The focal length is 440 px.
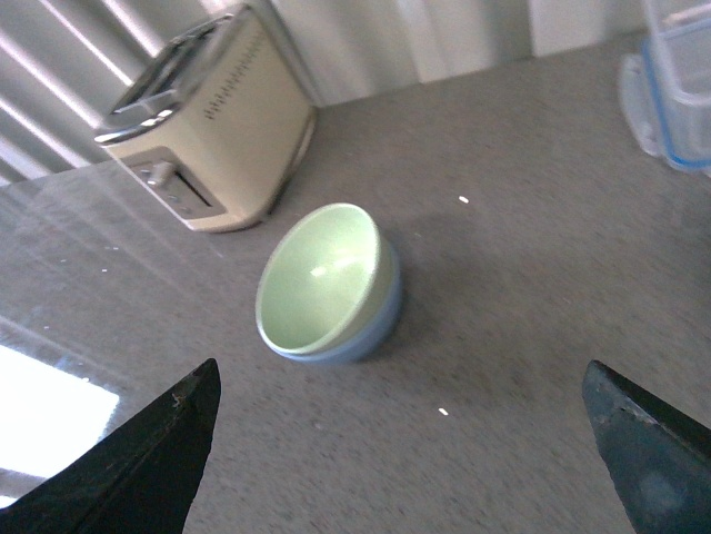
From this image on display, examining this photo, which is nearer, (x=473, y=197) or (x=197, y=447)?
(x=197, y=447)

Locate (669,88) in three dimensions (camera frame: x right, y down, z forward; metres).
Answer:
(0.235, -0.138, 0.328)

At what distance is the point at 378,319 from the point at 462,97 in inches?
13.61

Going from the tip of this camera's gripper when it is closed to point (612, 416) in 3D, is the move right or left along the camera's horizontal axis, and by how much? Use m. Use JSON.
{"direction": "right", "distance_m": 0.044}

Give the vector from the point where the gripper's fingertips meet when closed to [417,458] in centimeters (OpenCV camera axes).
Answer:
(3.6, 11.2, 21.7)

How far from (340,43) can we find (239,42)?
0.141 m

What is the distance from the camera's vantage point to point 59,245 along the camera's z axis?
2.707 feet

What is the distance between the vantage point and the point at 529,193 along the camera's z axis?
0.416m

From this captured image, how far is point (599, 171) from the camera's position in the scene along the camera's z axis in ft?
1.295

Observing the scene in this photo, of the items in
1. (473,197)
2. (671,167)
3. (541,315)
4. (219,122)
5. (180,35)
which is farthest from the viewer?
(180,35)

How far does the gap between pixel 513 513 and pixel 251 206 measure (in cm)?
42.1

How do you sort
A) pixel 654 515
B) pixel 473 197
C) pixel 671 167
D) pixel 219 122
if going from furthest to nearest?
pixel 219 122
pixel 473 197
pixel 671 167
pixel 654 515

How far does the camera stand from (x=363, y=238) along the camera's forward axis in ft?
1.300

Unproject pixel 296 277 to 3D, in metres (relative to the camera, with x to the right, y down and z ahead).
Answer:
(-0.058, 0.005, 0.426)

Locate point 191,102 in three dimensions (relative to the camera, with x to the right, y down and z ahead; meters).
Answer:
(-0.171, -0.176, 0.457)

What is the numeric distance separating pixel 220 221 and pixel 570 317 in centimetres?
41.8

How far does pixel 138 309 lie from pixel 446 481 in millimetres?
458

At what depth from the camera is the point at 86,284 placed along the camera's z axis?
68.8 cm

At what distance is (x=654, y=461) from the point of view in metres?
0.078

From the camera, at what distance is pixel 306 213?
551 millimetres

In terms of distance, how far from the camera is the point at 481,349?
0.344 metres

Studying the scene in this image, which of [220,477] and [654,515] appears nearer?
[654,515]

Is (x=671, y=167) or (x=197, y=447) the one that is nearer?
(x=197, y=447)

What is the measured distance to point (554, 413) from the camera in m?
0.295

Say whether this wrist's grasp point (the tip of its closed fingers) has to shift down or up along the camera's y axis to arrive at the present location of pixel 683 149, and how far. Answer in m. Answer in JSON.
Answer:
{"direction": "up", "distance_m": 0.119}

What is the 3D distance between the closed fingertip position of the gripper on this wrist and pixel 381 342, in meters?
0.292

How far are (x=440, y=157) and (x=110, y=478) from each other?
48.6 centimetres
